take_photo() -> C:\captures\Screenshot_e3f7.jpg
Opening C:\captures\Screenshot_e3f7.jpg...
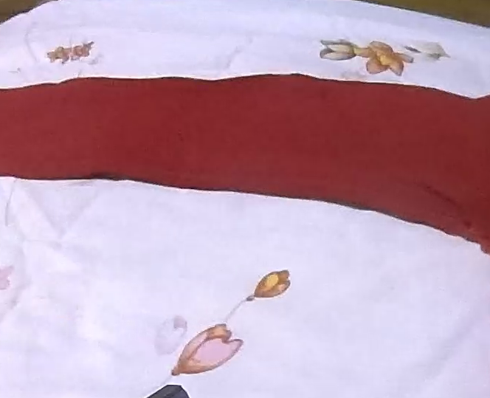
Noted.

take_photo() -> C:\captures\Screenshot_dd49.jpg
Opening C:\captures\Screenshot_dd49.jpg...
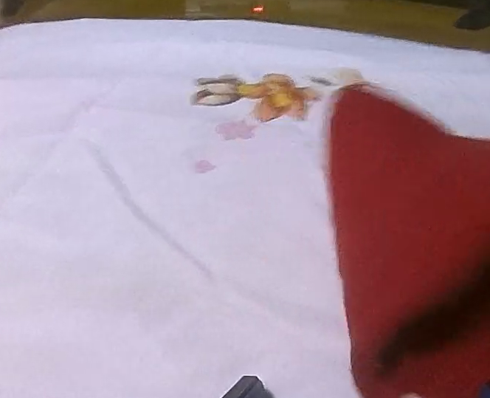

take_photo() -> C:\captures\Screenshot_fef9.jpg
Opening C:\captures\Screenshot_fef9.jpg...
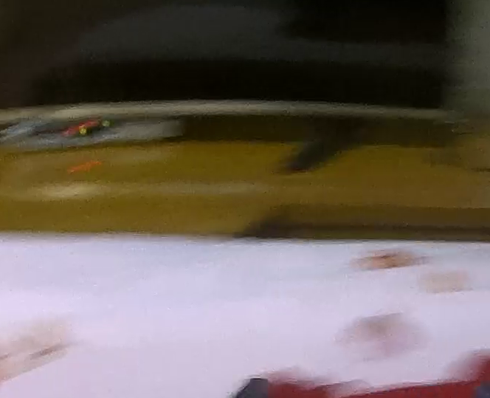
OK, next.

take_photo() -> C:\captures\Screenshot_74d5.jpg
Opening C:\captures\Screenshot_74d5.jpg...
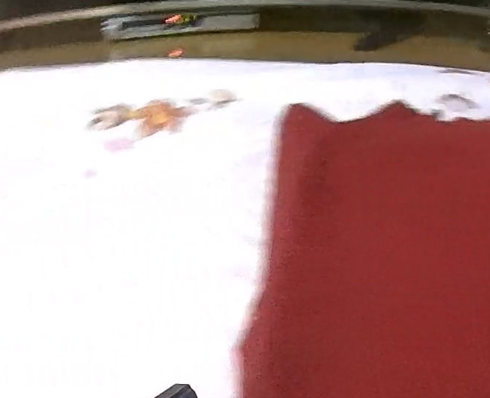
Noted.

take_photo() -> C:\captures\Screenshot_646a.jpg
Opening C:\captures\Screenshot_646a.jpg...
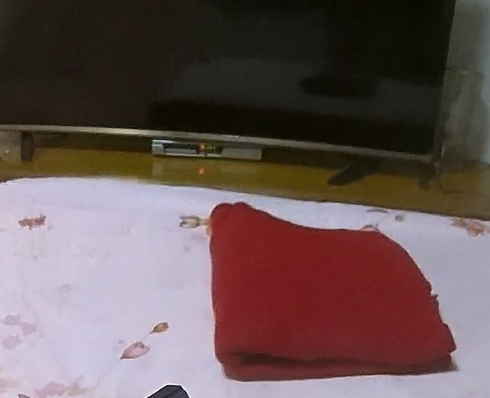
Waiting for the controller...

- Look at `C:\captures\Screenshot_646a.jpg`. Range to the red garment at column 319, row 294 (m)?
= 0.566
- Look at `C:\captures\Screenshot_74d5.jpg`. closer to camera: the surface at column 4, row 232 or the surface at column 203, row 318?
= surface at column 203, row 318
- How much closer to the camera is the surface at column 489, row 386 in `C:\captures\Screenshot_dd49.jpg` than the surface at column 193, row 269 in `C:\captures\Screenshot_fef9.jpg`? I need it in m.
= 0.197
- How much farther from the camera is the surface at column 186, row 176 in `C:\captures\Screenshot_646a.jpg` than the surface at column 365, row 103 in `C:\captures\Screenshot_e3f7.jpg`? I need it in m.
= 0.927
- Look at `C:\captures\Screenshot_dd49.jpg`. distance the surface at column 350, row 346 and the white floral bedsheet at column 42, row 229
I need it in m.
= 0.130
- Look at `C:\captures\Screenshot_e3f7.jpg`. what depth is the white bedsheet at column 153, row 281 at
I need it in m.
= 0.232
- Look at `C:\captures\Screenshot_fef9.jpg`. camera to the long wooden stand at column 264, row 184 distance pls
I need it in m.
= 0.665
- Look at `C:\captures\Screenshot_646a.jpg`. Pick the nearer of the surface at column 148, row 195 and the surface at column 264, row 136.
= surface at column 148, row 195
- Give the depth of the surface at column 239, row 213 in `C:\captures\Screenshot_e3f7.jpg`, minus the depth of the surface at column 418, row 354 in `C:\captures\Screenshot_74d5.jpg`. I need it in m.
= 0.105
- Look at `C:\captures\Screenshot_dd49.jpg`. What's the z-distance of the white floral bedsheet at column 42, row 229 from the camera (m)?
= 0.213
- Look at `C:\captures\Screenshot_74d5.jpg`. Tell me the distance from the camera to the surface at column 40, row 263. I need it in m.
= 0.226
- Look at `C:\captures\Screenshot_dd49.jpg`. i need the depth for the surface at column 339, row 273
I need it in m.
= 0.190
